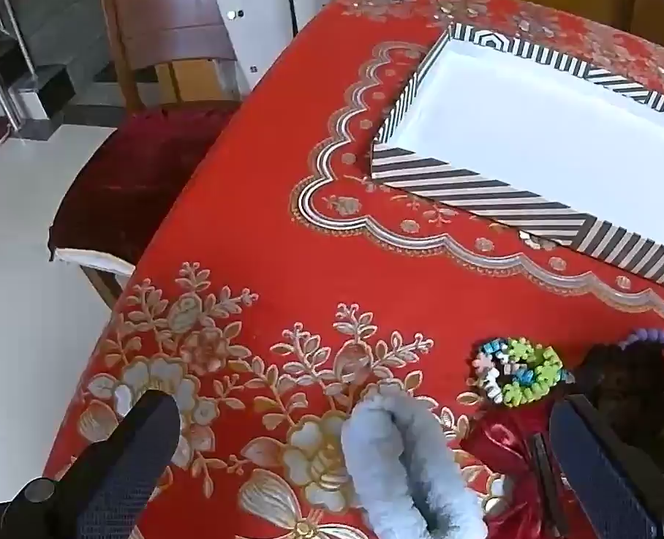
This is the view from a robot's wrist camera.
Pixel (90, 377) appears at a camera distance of 23.1 cm.
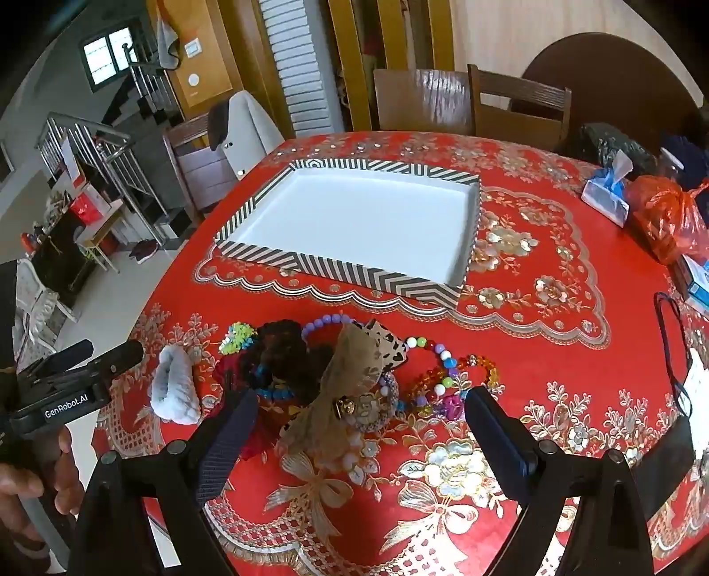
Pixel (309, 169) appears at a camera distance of 43.7 cm.
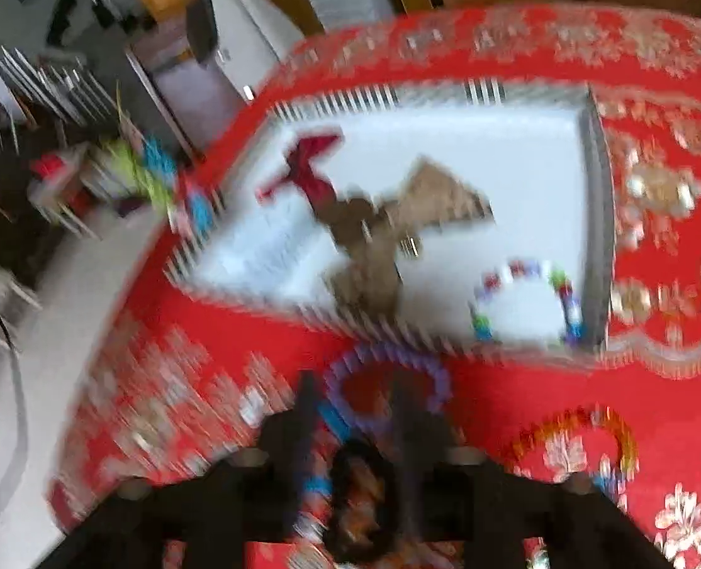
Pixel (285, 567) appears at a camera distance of 18.6 cm.
